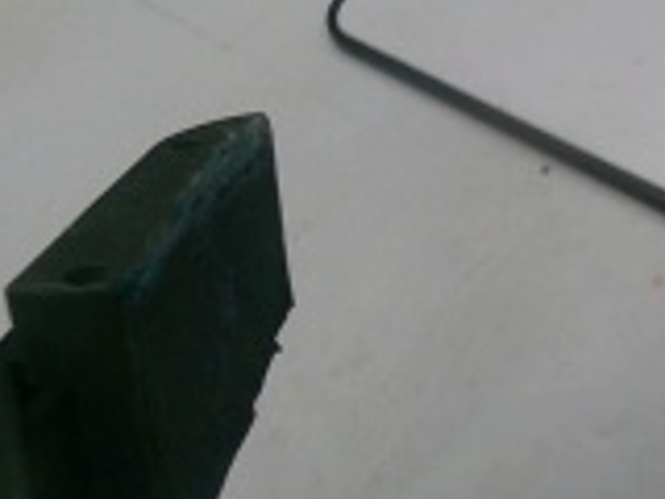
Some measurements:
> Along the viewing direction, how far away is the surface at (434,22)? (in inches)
10 in
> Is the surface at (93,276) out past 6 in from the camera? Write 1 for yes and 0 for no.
0
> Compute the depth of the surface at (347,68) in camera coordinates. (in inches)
10 in
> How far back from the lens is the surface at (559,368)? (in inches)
7 in
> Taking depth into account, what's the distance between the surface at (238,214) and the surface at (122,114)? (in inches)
8 in
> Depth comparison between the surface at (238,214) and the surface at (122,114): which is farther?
the surface at (122,114)
